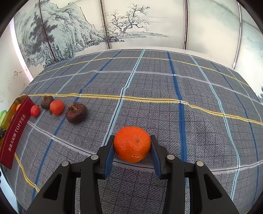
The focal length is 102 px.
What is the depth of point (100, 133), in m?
0.142
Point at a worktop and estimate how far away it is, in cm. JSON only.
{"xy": [164, 98], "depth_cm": 17.5}
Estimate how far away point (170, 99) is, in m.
0.173
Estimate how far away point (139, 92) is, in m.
0.191
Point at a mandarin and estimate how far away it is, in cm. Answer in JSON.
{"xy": [132, 144], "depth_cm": 9.7}
